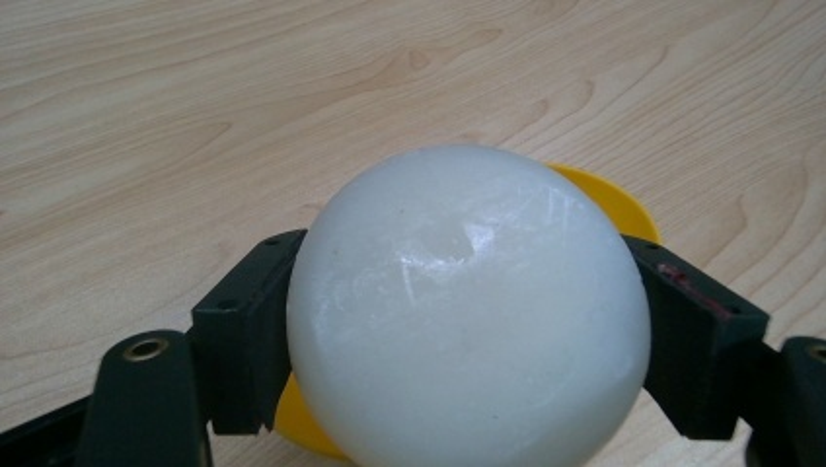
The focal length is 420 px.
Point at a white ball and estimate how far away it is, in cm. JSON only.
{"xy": [468, 306], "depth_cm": 6.8}
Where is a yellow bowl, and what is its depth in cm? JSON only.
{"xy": [297, 425], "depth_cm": 9.1}
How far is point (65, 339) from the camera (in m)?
0.15
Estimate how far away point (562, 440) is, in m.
0.06
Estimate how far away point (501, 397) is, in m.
0.06
